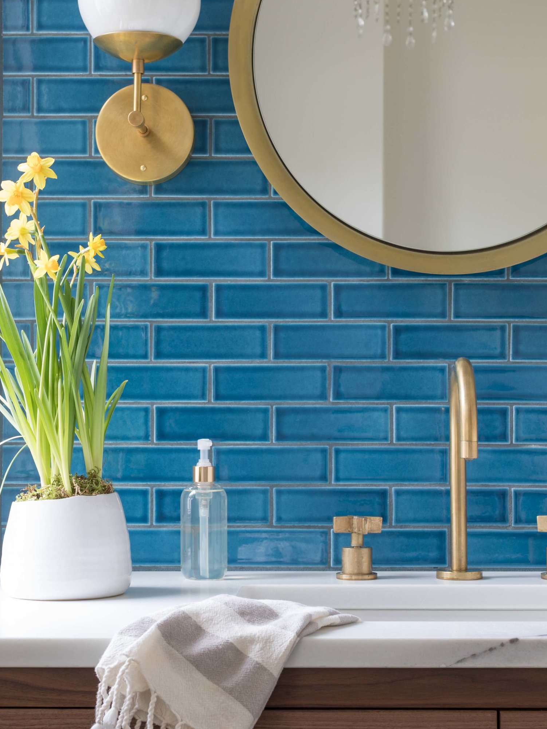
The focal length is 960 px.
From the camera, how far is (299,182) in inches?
61.5

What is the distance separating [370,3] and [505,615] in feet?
3.26

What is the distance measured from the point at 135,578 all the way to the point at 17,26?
929mm

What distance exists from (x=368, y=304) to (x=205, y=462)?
0.39 metres

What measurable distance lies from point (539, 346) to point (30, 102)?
936 mm

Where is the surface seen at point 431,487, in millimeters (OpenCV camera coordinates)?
(259, 202, 1576)

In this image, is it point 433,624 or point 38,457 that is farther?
point 38,457

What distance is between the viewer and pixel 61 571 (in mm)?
1273

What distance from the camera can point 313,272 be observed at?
5.20ft

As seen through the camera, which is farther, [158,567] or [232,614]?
[158,567]

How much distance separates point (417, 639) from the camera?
3.41ft

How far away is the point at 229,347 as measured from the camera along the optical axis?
158cm

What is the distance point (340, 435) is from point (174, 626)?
608mm

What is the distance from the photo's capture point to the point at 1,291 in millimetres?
1549

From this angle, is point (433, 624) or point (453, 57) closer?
point (433, 624)

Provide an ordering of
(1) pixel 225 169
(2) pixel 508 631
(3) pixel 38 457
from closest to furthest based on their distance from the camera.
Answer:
(2) pixel 508 631 < (3) pixel 38 457 < (1) pixel 225 169

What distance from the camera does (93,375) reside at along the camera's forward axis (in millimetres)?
1582

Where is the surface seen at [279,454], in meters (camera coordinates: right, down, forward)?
(0.01, 0.15, 1.57)

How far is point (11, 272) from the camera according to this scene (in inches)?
62.8

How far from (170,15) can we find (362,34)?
12.6 inches

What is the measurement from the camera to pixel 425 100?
1565 millimetres

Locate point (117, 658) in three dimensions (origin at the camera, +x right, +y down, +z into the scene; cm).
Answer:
(-16, 30, 98)

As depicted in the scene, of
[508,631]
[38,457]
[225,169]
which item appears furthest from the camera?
[225,169]
